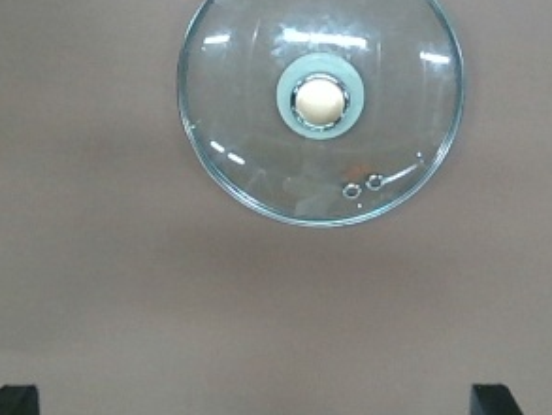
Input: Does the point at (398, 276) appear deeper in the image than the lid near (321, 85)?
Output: yes
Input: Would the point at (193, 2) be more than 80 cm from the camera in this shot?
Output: no
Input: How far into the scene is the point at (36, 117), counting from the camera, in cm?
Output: about 62.9 cm
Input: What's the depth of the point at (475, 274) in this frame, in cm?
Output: about 64.4 cm
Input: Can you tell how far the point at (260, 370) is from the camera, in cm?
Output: about 68.7 cm
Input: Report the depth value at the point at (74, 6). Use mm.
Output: about 597 mm
